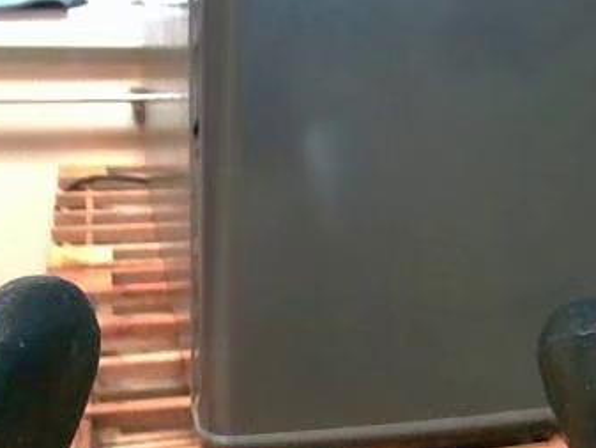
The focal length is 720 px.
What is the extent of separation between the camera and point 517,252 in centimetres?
37.1

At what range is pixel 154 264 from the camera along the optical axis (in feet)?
1.883

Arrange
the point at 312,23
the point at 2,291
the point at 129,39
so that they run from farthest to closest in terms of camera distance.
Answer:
the point at 129,39, the point at 312,23, the point at 2,291

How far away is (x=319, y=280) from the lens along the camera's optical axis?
35.2 cm

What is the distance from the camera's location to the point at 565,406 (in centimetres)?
9.8

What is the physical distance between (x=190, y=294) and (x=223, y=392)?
0.053 meters

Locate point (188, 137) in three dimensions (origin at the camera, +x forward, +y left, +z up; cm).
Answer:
(33.7, 5.2, 4.0)

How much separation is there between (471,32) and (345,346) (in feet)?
0.537

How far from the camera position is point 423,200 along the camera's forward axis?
0.347m

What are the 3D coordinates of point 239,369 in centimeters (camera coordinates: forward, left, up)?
(36.4, 3.1, -7.5)

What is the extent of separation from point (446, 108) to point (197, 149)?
0.115 meters

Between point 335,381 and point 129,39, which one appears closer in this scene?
point 335,381

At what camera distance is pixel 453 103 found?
33.0 centimetres

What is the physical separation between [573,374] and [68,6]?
2.307 feet

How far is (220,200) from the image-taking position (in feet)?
1.076

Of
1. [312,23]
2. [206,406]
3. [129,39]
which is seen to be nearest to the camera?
[312,23]

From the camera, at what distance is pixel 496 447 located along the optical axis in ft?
1.387

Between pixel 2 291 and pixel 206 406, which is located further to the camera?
pixel 206 406

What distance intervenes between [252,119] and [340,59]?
4.6cm

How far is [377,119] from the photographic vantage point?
32.6cm

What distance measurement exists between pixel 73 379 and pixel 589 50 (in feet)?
1.011

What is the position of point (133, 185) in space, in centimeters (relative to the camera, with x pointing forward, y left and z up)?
(74.8, 17.4, 4.0)

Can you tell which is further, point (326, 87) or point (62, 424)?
point (326, 87)
